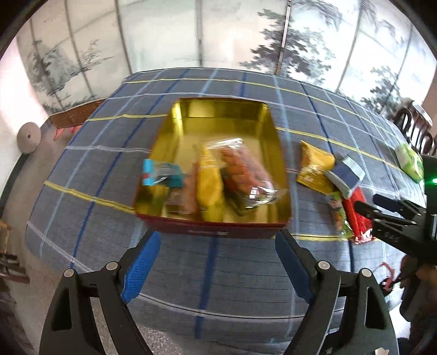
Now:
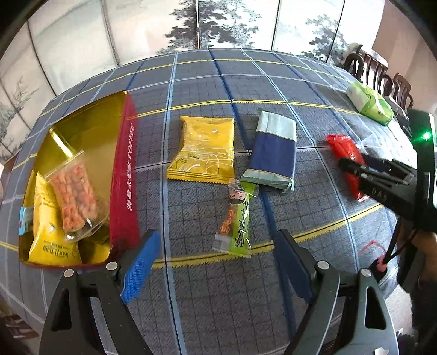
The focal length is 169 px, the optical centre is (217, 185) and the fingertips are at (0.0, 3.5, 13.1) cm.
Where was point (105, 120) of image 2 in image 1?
[244, 118]
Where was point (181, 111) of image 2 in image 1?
[297, 135]
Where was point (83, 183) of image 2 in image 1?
[257, 164]
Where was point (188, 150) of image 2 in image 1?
[312, 168]
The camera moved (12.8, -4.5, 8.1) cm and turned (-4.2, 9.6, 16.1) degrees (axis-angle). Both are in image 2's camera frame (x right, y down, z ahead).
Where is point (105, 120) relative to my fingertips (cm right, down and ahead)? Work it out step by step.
Match in image 1: (244, 118)
Lens distortion: too large to triangulate
Estimated depth ≈ 22.2 cm
Right of the camera ≈ -18.8 cm
Down from the camera ≈ -11.0 cm
From the fingertips = (right, down, depth) - fingertips = (-18.8, -11.0, 22.2) - (0.0, 3.5, 13.1) = (-18.8, -14.5, 9.1) cm
Is that point where the fingertips would close? no
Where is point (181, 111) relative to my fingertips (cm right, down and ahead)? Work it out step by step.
Match in image 1: (297, 135)
Lens distortion: too large to triangulate
Estimated depth ≈ 23.6 cm
Right of the camera ≈ -5.5 cm
Down from the camera ≈ -11.4 cm
From the fingertips = (right, down, depth) - fingertips = (-5.5, -11.4, 23.6) - (0.0, 3.5, 13.1) = (-5.5, -14.9, 10.5) cm
Is that point where the fingertips would close? no
